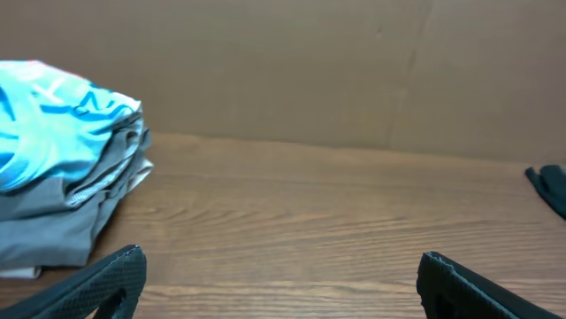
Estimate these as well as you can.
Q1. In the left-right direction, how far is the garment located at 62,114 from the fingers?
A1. Left: 249 mm.

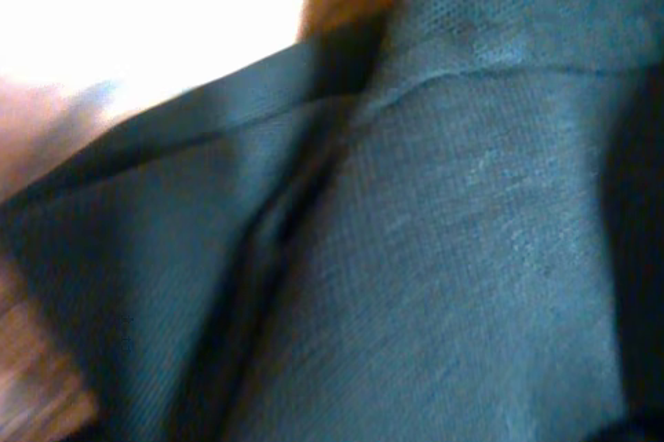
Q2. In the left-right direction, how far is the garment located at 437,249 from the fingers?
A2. Right: 11 mm.

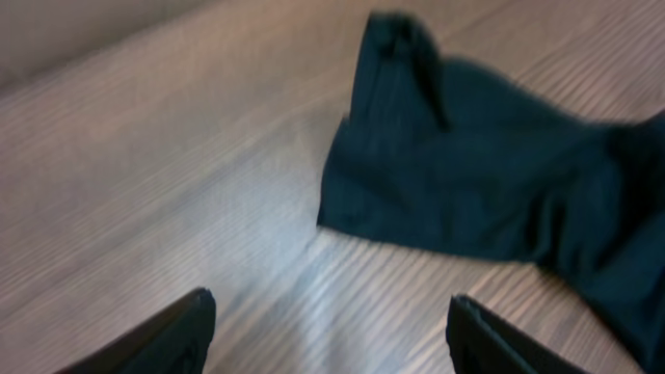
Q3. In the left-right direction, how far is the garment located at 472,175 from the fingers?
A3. Right: 121 mm.

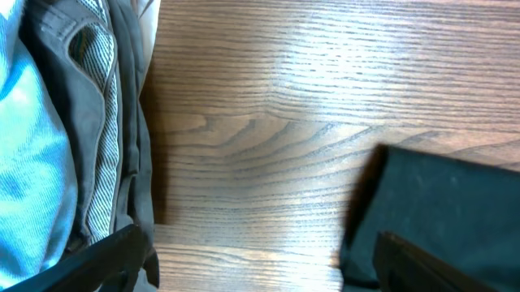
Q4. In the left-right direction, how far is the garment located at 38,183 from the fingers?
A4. Left: 112 mm.

